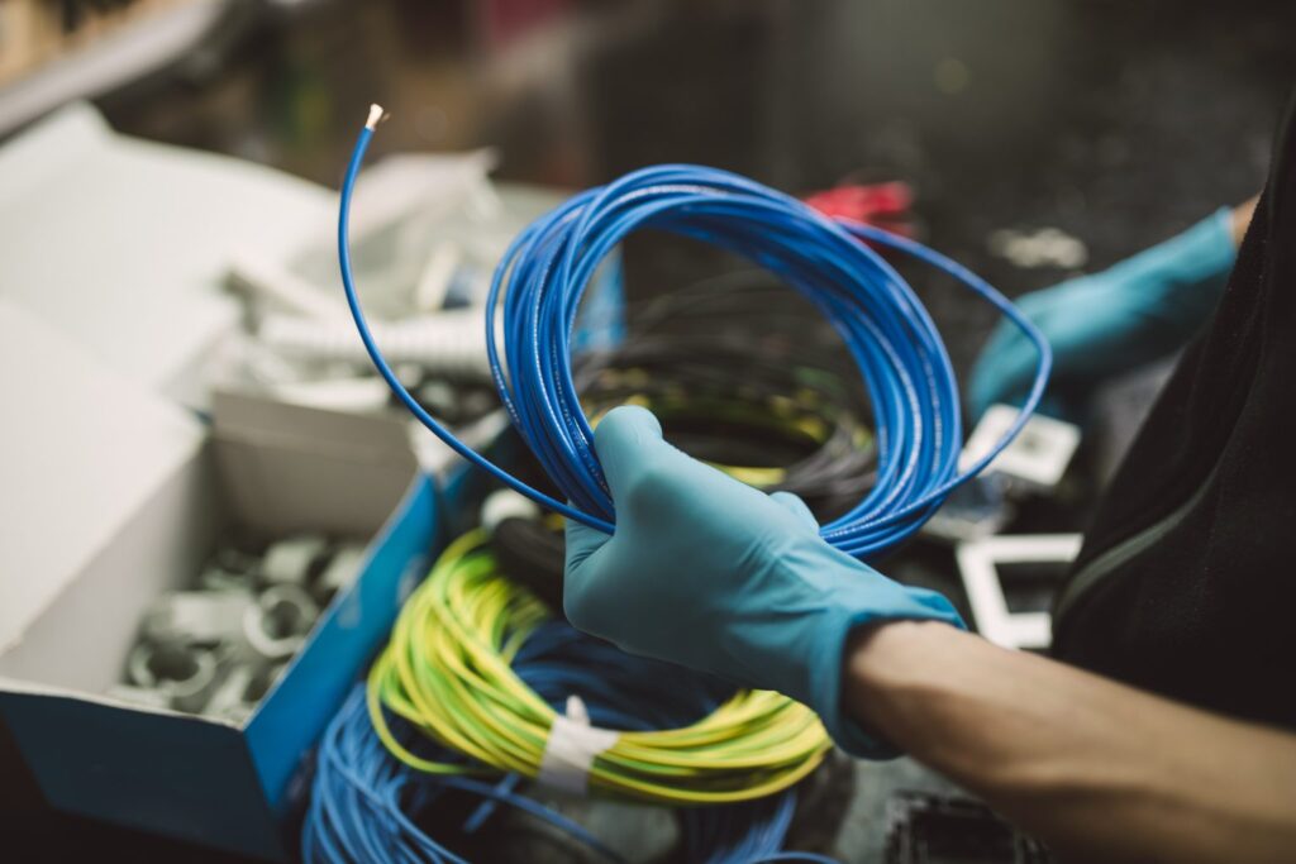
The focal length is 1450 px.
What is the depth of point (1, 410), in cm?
78.3
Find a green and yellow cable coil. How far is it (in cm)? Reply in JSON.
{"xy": [520, 722], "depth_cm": 70.2}
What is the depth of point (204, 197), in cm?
100.8
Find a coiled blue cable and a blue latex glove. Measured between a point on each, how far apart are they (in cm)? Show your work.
Coiled blue cable: at (763, 242), depth ≈ 76.9 cm
Blue latex glove: at (727, 578), depth ≈ 59.1 cm
Gap across the image ≈ 16.3 cm
Depth gap = 76.9 − 59.1 = 17.8 cm
Total distance = √(gap across the image² + depth gap²) = √(16.3² + 17.8²) = 24.1 cm
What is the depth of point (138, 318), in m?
0.902
